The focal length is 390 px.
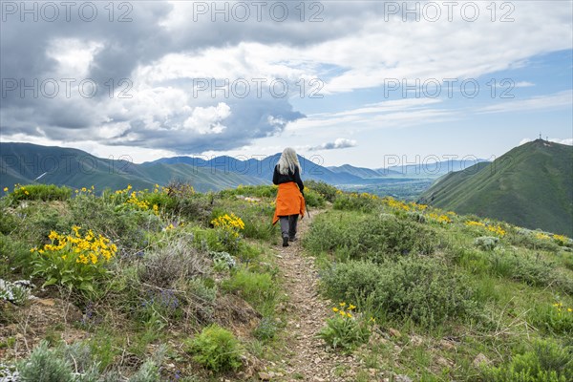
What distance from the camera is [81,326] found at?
4.33 m

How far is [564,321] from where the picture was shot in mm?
6188

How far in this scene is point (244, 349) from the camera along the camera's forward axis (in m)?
4.60

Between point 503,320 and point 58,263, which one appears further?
point 503,320

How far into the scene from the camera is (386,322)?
5.81 m

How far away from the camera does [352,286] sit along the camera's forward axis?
6.82 m

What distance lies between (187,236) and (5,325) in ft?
11.0

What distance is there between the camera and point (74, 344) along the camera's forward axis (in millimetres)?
3650

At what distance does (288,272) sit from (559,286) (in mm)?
5885

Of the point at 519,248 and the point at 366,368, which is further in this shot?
the point at 519,248

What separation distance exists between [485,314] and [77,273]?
19.7 feet

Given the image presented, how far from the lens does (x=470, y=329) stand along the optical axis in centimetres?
576

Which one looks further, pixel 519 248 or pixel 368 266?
pixel 519 248

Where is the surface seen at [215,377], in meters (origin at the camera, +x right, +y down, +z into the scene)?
(-0.76, 1.99, 4.18)

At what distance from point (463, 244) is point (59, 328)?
10.3m

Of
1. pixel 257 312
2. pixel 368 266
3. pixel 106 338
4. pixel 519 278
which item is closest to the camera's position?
pixel 106 338

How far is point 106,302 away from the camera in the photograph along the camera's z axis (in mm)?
4832

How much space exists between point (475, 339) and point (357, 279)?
1.99 metres

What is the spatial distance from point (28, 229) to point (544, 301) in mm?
9392

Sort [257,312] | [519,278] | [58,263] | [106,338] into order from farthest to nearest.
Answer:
[519,278], [257,312], [58,263], [106,338]

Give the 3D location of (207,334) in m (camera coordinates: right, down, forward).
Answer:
(-0.89, 1.63, 4.45)

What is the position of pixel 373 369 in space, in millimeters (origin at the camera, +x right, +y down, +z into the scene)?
(1050, 2140, 4715)

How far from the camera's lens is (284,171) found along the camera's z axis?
1163 cm
